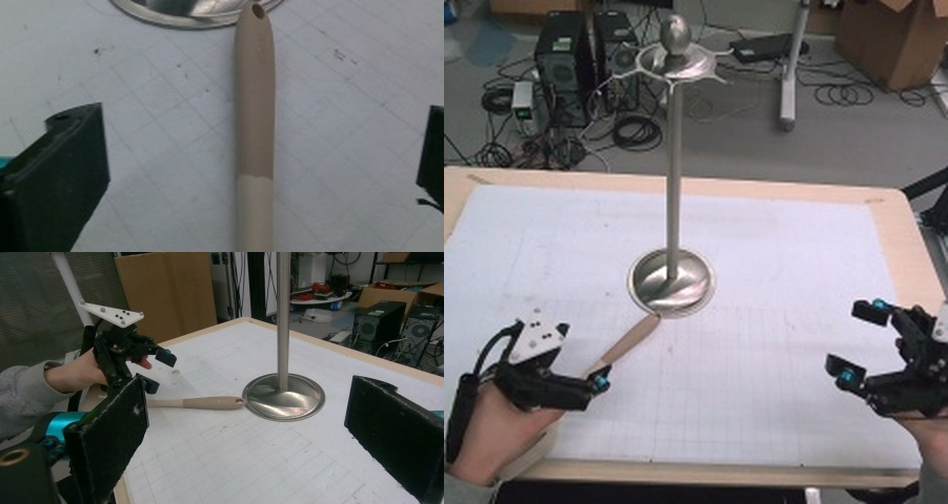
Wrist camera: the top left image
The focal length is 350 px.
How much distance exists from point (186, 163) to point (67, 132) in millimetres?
99

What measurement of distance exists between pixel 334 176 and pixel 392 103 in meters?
0.058

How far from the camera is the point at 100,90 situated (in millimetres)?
197

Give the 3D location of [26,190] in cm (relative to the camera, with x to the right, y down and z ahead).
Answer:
(-3.4, 1.1, 6.2)

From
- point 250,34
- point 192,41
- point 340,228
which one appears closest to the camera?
point 340,228

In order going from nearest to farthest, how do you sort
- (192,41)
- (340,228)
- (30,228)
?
(30,228) → (340,228) → (192,41)

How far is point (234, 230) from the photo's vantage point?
153 mm

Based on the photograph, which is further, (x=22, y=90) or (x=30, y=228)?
(x=22, y=90)

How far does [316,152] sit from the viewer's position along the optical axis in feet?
0.566

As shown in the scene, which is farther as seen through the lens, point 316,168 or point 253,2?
point 253,2

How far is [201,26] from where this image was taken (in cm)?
22.2

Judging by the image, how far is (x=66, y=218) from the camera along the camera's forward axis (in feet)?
0.240

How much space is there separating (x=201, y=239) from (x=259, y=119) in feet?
0.197

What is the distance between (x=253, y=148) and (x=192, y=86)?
2.25 inches

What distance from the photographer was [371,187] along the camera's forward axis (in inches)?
6.37

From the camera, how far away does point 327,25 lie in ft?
0.734

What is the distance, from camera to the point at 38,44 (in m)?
0.219

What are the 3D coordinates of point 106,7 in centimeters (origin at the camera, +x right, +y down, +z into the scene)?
(-7.9, -8.2, 23.9)

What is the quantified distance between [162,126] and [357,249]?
0.349 ft

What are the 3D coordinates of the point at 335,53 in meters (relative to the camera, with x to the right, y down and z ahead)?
(0.069, -0.044, 0.210)

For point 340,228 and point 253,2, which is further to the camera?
point 253,2

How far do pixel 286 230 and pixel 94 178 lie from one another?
9.5 cm

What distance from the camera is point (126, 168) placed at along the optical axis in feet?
0.559
